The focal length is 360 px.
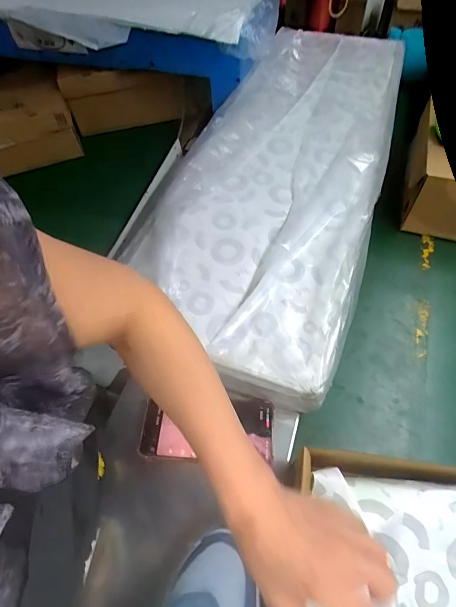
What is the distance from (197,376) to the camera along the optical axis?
0.315 metres

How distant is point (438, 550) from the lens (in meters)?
0.342

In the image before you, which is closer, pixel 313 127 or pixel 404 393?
pixel 404 393

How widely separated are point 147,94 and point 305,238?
0.556 meters

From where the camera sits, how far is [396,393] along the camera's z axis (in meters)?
0.504

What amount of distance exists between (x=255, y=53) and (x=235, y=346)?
61.3 centimetres

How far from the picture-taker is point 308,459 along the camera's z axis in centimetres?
36.1

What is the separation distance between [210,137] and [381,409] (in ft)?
1.703

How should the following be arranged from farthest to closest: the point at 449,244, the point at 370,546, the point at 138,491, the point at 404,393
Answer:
the point at 449,244
the point at 404,393
the point at 138,491
the point at 370,546

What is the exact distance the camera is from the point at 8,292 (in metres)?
0.161

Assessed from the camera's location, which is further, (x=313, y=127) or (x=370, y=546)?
(x=313, y=127)

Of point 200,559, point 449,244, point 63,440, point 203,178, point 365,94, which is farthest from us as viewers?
point 365,94

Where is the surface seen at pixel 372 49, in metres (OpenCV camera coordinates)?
(0.337, -0.595, 0.848)

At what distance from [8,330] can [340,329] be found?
0.382 meters

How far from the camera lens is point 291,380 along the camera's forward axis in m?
0.419

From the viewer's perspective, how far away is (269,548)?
0.260m

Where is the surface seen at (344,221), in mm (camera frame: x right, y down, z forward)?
(174, -123, 542)

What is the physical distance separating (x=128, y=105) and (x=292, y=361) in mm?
753

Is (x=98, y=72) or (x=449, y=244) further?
(x=98, y=72)

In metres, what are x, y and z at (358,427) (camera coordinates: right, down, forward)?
(0.177, 0.168, 0.489)

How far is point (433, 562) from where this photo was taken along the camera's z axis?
33.9 cm

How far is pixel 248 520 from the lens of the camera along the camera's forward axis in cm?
27.2

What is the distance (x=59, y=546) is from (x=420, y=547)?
1.062 feet
